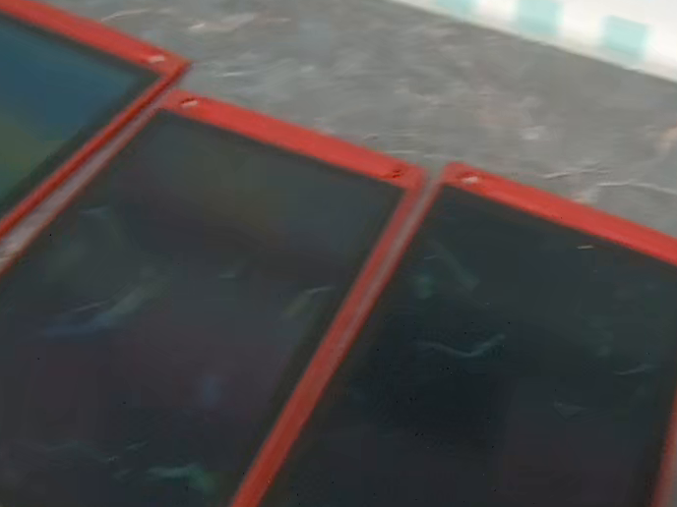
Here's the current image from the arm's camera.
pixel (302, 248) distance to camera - 32.6 centimetres
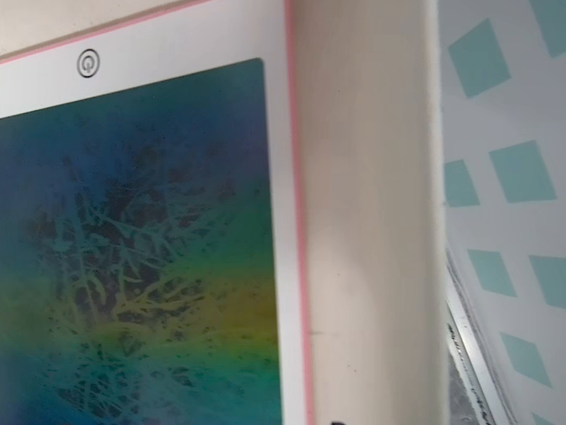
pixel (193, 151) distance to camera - 14.8 centimetres
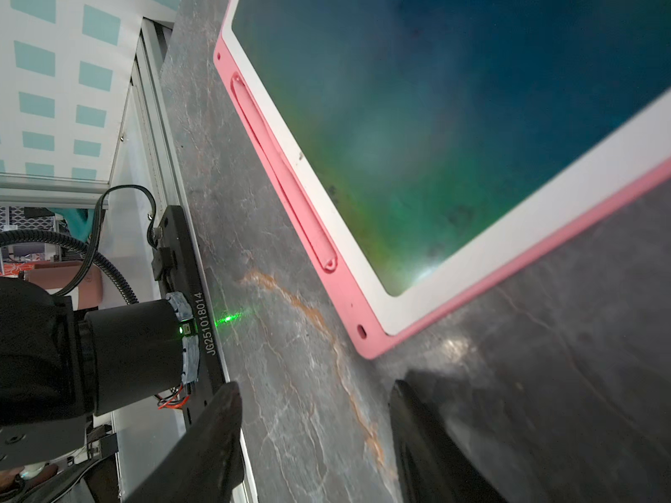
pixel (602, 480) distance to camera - 6.6 centimetres
